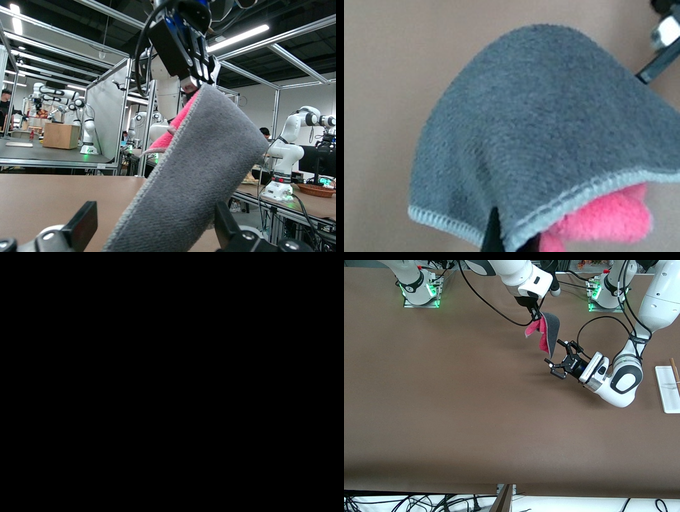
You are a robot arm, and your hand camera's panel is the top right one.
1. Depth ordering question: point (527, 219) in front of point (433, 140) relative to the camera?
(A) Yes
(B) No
(A)
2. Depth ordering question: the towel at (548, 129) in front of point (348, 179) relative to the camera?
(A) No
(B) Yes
(B)
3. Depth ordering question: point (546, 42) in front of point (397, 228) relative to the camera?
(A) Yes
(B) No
(A)
